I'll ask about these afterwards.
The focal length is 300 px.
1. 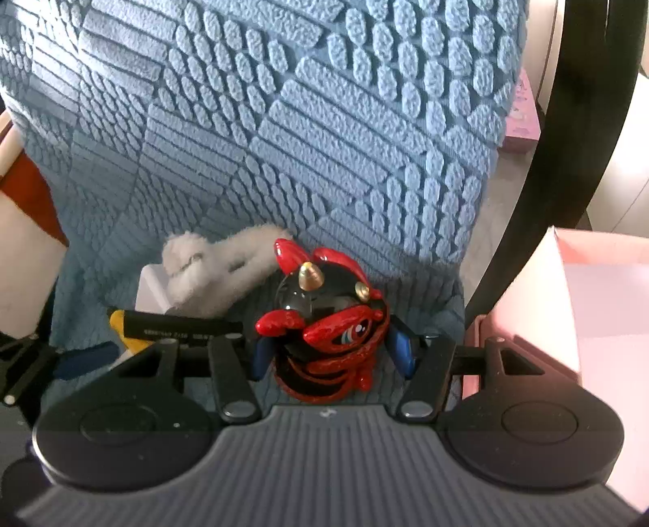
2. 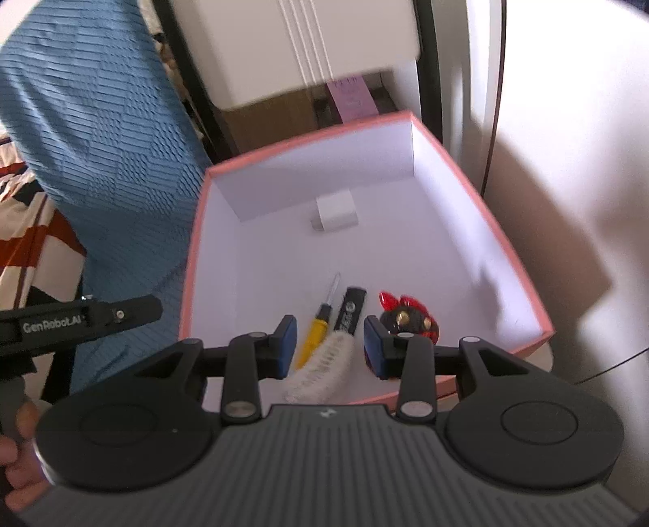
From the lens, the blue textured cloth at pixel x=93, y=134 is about thirty-four centimetres away.
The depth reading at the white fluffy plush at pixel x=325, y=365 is twenty-nine centimetres.
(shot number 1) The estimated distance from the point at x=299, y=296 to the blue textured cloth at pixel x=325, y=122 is seven centimetres.
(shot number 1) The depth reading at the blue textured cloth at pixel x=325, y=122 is twelve centimetres.
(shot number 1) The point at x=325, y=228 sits seventeen centimetres from the camera.
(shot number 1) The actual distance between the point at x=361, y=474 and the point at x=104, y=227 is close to twenty-seven centimetres.
